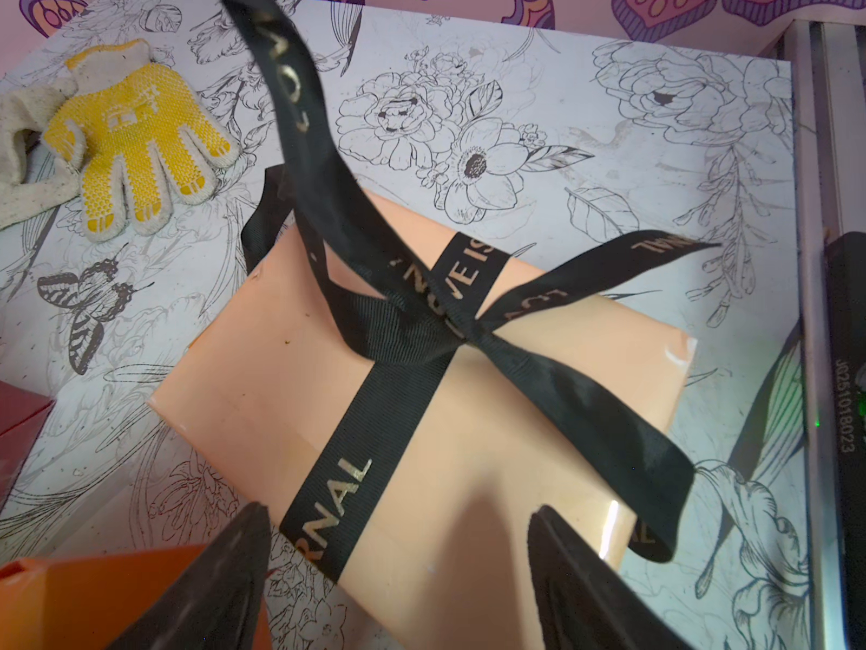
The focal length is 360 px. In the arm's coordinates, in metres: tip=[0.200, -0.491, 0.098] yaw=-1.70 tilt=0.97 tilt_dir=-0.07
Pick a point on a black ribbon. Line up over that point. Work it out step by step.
Black ribbon: at (405, 328)
Spot straight below the gripper: (407, 525)
Gap right in the picture ≈ 0.000 m
Gap up in the picture ≈ 0.059 m
Picture right, in the arm's axes = (cos(yaw), sin(yaw)) = (cos(-1.70), sin(-1.70)) = (-0.129, -0.992)
Picture up, in the arm's axes = (-sin(yaw), cos(yaw)) = (0.992, -0.129)
Move = gap right * picture right + gap up * picture up = 0.000 * (-0.129, -0.992) + 0.059 * (0.992, -0.129) = (0.059, -0.008) m
New position = tip + move = (0.200, -0.491) + (0.059, -0.008) = (0.259, -0.499) m
Length of the move = sqrt(0.059^2 + (-0.008)^2) = 0.060 m
Lined up already (within 0.02 m)? 0.060 >= 0.02, so no
